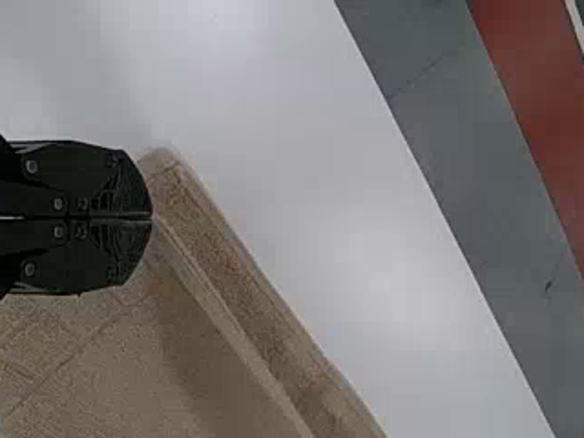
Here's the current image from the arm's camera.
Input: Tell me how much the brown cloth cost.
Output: Can't tell from the photo.
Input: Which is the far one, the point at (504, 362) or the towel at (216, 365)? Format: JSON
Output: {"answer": "point at (504, 362)"}
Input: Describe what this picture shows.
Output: A black gripper is over the corner of a brown, towel-like cloth on a smooth white surface, with grey and red areas beyond it.
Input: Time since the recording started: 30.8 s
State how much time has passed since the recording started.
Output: 30.8 s
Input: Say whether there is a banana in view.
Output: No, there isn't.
